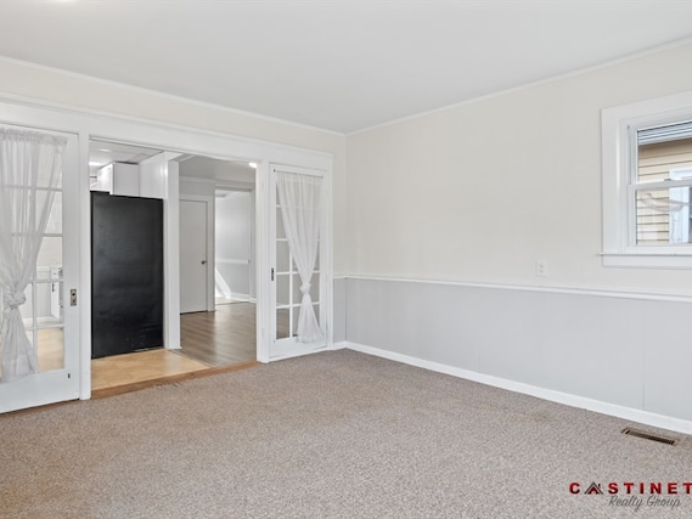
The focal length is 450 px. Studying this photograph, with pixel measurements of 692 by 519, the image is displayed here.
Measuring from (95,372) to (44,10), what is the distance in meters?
3.34

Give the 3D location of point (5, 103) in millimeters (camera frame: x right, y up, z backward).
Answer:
(-2484, 1135, -3253)

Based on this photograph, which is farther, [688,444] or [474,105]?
[474,105]

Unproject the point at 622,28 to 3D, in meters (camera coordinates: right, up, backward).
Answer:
(1.74, 1.45, -2.91)

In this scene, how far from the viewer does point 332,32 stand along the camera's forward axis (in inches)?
114

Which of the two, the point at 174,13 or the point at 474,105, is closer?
the point at 174,13

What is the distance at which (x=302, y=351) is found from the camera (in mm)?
5157

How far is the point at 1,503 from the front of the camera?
2.16 m

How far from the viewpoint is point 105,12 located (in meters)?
2.64

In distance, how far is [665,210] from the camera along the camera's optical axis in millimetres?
3273

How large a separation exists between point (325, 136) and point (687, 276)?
3.71 meters

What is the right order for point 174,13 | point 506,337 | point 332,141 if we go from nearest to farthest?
point 174,13, point 506,337, point 332,141

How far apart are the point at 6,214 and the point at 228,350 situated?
2.83 metres

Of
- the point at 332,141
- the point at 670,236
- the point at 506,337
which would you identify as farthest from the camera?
the point at 332,141

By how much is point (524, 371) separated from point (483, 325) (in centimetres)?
53

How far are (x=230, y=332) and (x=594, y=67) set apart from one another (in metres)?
5.40

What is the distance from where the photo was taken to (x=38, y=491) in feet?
7.45

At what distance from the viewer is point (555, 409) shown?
3505 mm

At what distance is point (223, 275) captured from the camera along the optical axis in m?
11.0

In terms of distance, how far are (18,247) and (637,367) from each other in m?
4.61

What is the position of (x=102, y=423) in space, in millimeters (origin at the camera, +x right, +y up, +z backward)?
(-1711, -1154, -3154)

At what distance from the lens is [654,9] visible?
2682 mm

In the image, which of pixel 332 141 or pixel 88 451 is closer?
pixel 88 451
